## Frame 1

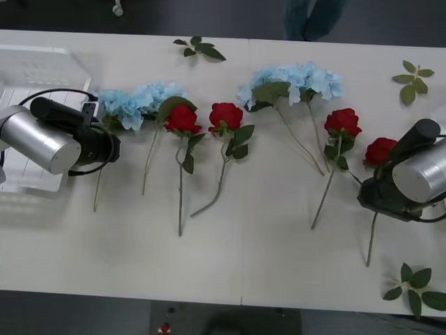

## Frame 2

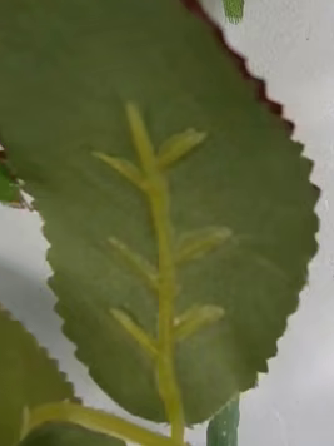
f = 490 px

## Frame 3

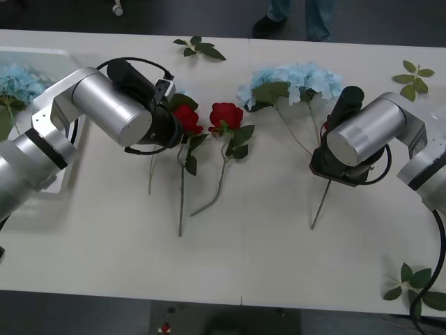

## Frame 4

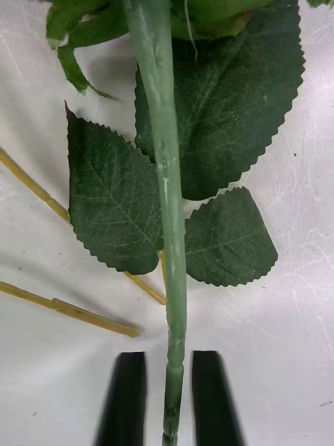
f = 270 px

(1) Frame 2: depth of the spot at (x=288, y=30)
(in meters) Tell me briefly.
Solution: About 0.086 metres.
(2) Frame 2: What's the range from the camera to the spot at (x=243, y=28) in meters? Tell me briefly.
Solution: Close to 0.086 metres.
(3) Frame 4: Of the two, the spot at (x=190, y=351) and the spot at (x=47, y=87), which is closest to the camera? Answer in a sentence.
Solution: The nearer one is the spot at (x=47, y=87).
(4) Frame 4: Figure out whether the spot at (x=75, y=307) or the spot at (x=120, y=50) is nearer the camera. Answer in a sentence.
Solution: That's the spot at (x=120, y=50).
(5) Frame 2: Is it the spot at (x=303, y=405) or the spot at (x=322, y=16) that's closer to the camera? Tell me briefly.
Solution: The spot at (x=322, y=16), it seems.
